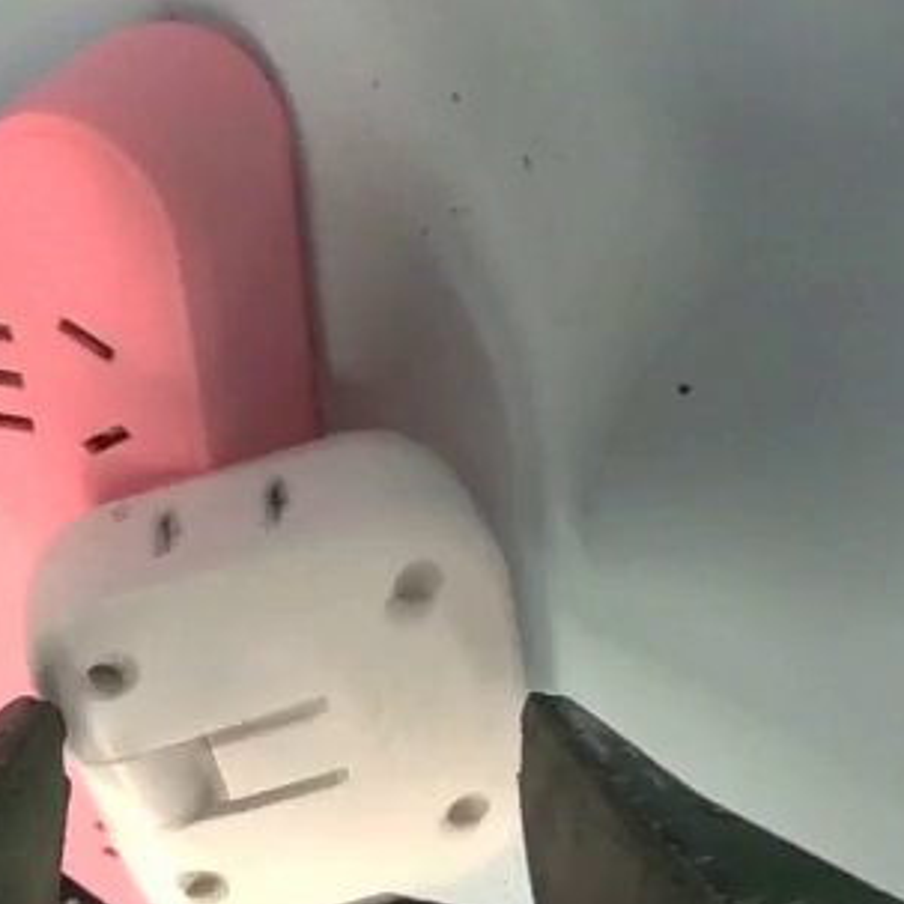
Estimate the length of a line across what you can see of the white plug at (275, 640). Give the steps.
True span ≈ 5.4 cm
Edges: (225, 472), (355, 903)
Span in the image = √((355 − 225)² + (903 − 472)²) = 450 px
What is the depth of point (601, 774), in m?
0.12
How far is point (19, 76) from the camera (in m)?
0.18
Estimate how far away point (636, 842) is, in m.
0.10
